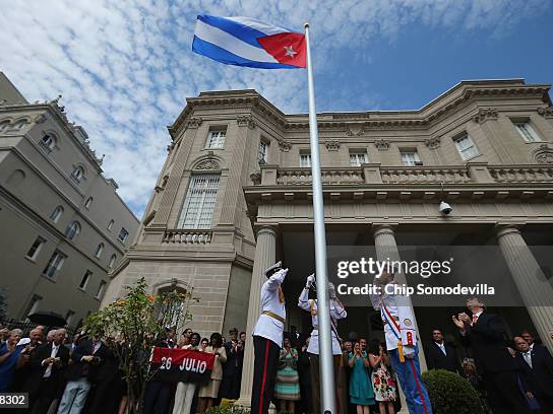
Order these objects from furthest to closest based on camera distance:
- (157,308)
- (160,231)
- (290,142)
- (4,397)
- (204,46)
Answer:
(290,142)
(160,231)
(157,308)
(204,46)
(4,397)

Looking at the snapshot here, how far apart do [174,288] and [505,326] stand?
13893 millimetres

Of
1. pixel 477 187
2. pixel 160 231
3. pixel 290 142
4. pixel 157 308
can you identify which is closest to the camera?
pixel 477 187

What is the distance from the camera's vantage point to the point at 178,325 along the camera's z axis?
1091 centimetres

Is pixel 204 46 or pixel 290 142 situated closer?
pixel 204 46

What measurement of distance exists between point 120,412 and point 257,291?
4110 mm

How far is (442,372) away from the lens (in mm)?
5758

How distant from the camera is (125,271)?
1246cm

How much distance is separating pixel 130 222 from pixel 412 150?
34.1 meters

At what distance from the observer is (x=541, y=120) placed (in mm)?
16390

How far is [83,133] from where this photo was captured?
30.3 m

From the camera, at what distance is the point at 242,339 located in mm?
7934

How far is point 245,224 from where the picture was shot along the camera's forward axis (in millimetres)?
14337

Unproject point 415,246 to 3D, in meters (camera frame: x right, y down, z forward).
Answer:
(5.28, 1.50, 10.91)

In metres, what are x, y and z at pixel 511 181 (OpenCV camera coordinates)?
(7.98, -0.88, 9.79)

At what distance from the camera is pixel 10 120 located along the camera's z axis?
24.2 m

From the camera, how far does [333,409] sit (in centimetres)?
278

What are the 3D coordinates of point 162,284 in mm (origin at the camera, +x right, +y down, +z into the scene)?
(-4899, 3322, 11913)

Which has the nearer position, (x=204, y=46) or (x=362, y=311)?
(x=204, y=46)

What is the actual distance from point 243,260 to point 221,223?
214cm

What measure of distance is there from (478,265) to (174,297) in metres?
11.3

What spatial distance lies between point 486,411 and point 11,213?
29260 millimetres

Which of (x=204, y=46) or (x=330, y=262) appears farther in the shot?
(x=330, y=262)
